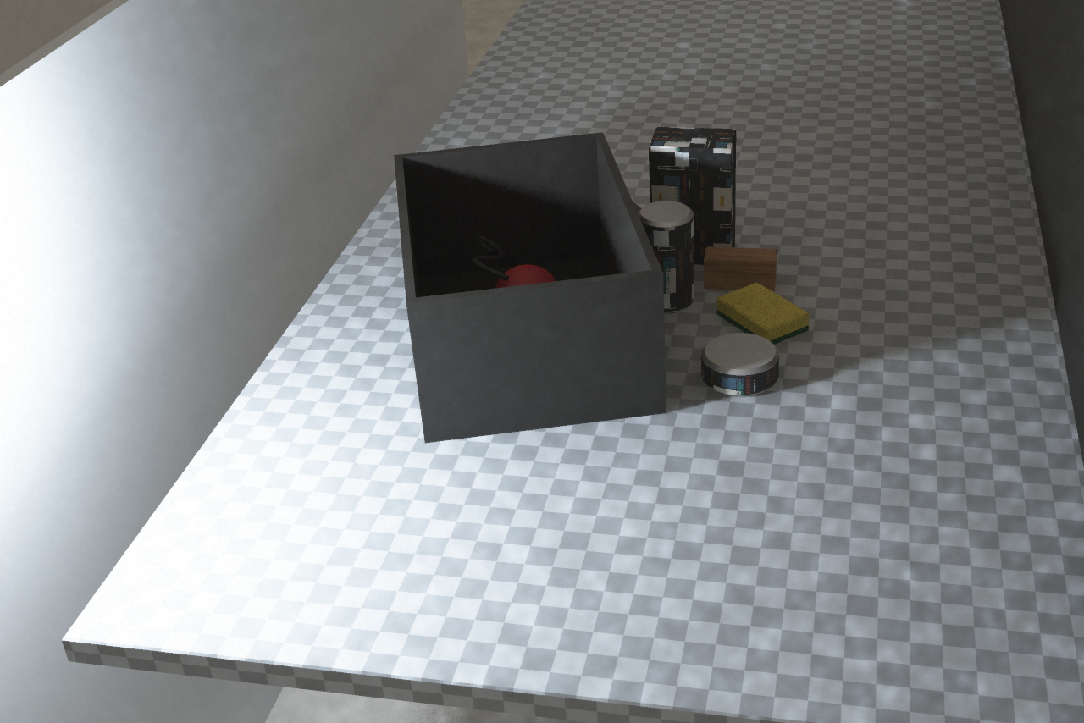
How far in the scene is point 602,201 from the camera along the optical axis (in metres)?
1.729

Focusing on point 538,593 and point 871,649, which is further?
point 538,593

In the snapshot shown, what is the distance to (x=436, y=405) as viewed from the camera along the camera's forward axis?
1448 mm

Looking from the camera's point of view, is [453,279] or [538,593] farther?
[453,279]

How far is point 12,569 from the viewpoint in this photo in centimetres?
141.1

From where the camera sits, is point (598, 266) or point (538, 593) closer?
point (538, 593)

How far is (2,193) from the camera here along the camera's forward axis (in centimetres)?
135.7

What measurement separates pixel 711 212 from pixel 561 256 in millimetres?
204

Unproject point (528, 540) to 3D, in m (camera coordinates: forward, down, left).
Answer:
(1.322, 0.170, 0.013)

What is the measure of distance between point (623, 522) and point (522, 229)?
54.9 centimetres

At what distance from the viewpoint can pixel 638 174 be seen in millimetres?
2017

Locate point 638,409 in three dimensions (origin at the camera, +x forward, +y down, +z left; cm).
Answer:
(148.3, 5.1, -10.4)

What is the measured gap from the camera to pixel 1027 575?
4.052ft

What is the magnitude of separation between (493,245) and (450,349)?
315 millimetres

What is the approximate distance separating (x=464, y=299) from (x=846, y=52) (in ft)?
4.147

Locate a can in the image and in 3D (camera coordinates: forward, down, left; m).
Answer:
[672, 250], at (1.621, -0.130, -0.153)

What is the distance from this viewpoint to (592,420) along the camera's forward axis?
1483mm

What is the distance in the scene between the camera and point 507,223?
1.761 meters
